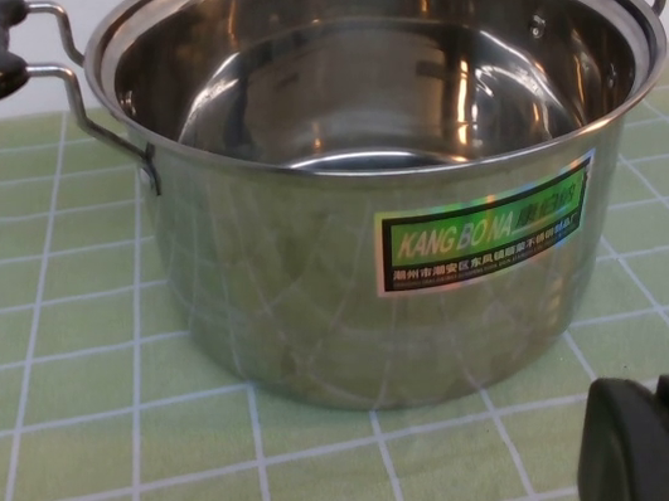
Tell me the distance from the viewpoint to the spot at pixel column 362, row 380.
About 303mm.

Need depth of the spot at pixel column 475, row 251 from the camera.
The spot at pixel column 475, row 251 sits about 264mm away.

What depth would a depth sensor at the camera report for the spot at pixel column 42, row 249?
419mm from the camera.

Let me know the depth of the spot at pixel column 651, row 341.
Roughly 343mm from the viewpoint.

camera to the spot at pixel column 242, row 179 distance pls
Estimated at 246mm.

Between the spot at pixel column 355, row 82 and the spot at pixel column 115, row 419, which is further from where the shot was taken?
The spot at pixel column 355, row 82 is farther.

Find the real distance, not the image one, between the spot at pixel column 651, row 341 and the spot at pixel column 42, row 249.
Around 314mm.

